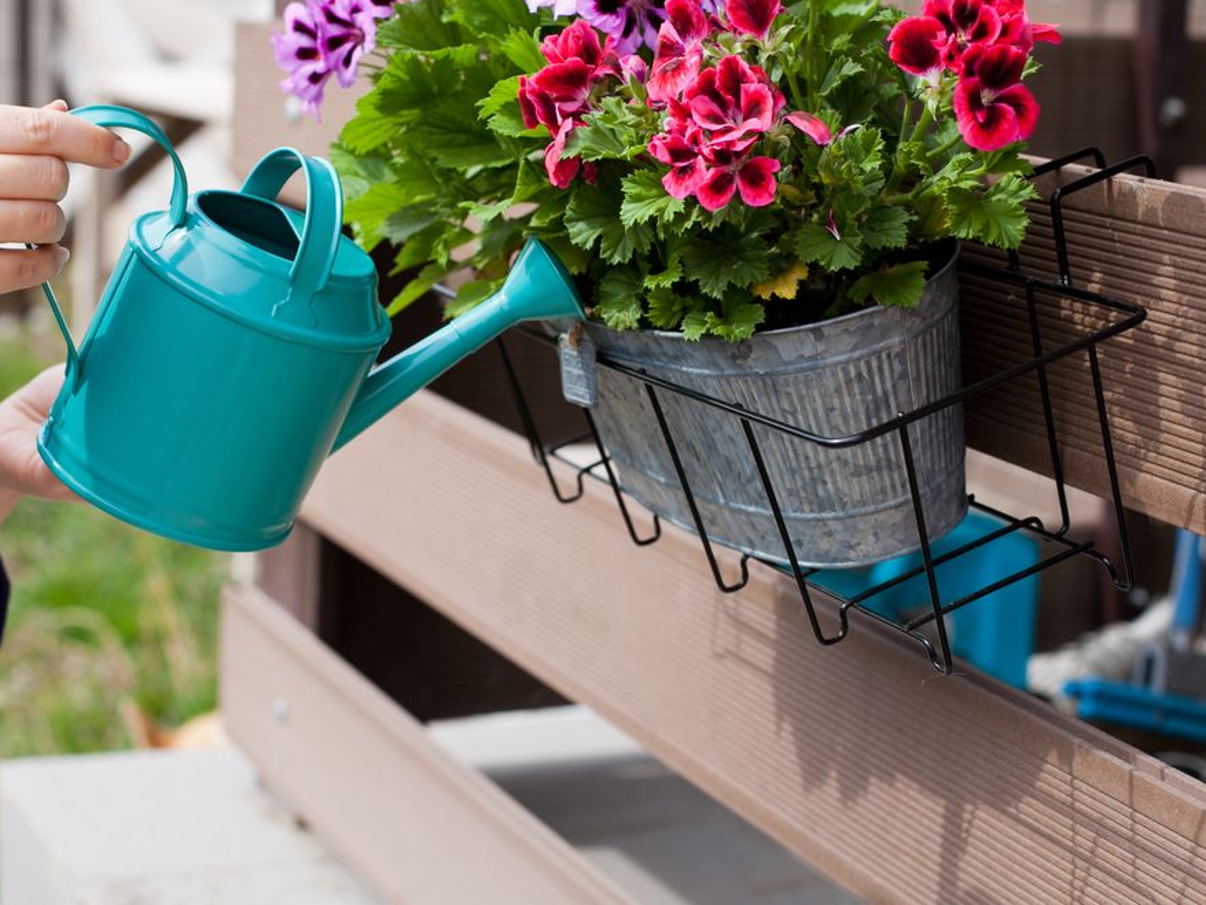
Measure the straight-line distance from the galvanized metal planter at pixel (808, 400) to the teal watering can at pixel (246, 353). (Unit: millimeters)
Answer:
Going straight from the galvanized metal planter at pixel (808, 400) to the teal watering can at pixel (246, 353) covers 287 mm.
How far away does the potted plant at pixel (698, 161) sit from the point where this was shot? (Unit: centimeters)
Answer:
In this image, the depth of the potted plant at pixel (698, 161) is roughly 136.1 cm.
